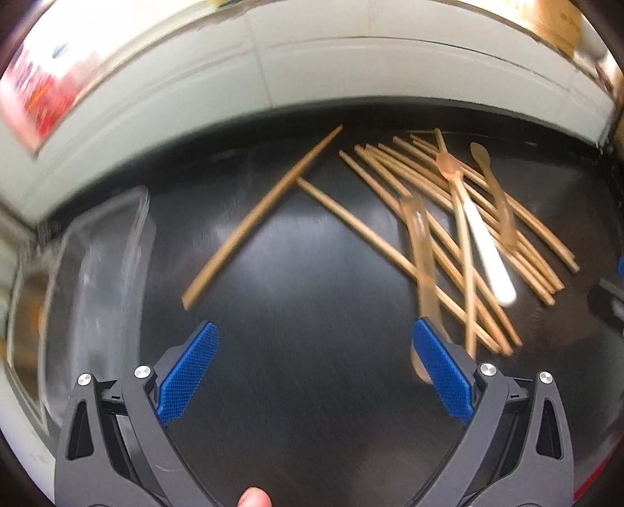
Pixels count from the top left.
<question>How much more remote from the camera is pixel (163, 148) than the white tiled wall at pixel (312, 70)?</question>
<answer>roughly 0.058 meters</answer>
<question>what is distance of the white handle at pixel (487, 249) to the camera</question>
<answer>roughly 0.151 meters</answer>
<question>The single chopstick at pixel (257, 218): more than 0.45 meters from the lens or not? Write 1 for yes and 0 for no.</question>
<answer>0</answer>
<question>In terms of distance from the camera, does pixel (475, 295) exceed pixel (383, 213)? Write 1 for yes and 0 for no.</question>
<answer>0</answer>
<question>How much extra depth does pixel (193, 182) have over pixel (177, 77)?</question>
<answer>roughly 0.086 meters</answer>
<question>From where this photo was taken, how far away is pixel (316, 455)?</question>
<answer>roughly 0.122 meters</answer>
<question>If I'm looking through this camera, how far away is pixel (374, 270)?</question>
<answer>roughly 0.176 meters</answer>
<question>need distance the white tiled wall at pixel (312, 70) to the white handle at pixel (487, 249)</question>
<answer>roughly 0.220 meters</answer>
